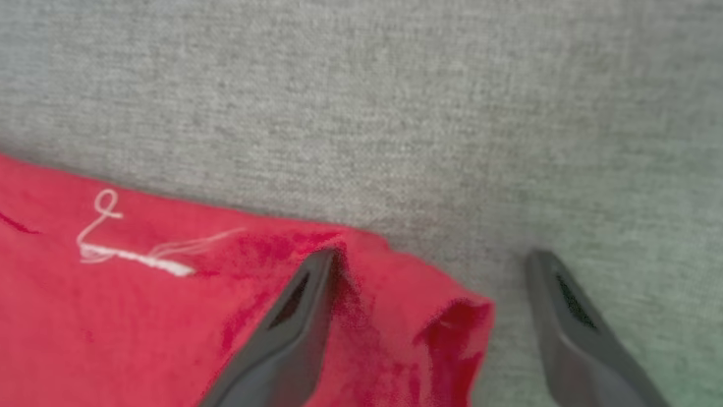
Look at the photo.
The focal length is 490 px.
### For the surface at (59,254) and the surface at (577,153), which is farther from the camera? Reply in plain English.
From the camera's viewpoint, the farther of the surface at (59,254) and the surface at (577,153) is the surface at (59,254).

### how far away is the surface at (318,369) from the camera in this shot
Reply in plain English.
Measured from the camera, the surface at (318,369) is 0.088 metres away.

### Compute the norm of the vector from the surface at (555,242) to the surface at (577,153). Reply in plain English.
The actual distance between the surface at (555,242) and the surface at (577,153) is close to 0.017 metres.

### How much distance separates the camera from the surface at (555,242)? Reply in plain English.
The image puts the surface at (555,242) at a depth of 0.087 metres.

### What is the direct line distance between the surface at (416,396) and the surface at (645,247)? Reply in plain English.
The vector from the surface at (416,396) to the surface at (645,247) has a length of 0.052 metres.

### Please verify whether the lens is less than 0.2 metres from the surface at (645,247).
yes

